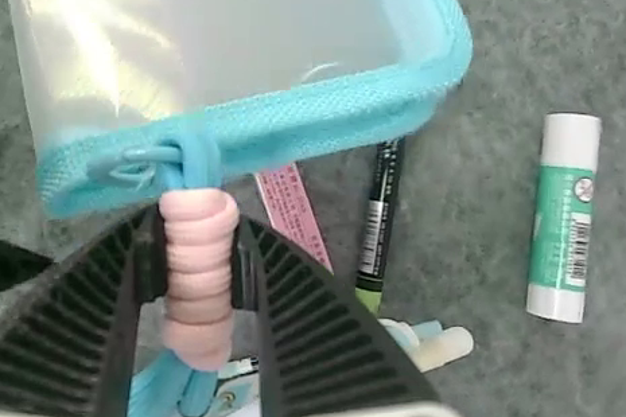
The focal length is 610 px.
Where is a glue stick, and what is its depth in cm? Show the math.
Location: (571, 133)
Edges: (553, 319), (572, 113)
Apparent size = √((572 - 553)² + (319 - 113)²) = 207 px
Real size ≈ 8.3 cm
Distance = focal length · real size / apparent size = 610 · 8.3 / 207 = 24.5 cm
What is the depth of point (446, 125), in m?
0.25
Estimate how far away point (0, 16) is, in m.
0.23
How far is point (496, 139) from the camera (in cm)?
25.7
